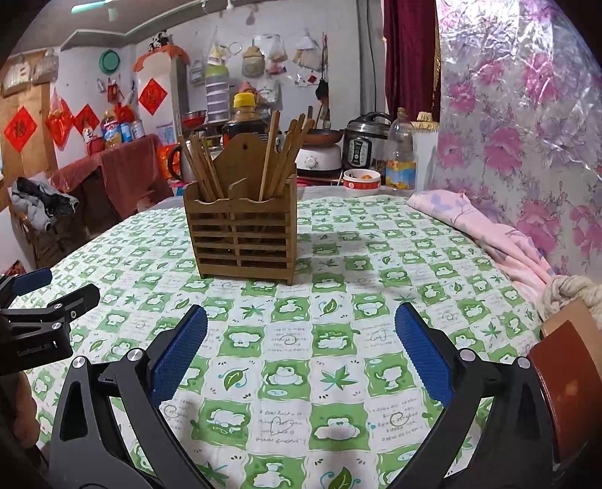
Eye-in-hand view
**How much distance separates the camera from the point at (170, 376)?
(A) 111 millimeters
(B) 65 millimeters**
B

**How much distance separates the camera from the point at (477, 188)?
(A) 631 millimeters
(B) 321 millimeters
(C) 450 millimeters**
C

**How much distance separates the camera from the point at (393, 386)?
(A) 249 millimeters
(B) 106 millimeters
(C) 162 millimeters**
C

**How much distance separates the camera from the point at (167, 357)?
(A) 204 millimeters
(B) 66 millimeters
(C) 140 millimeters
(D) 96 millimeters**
B

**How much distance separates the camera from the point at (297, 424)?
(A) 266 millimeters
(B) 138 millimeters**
B

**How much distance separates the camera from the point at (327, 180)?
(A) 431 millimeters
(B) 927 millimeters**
B

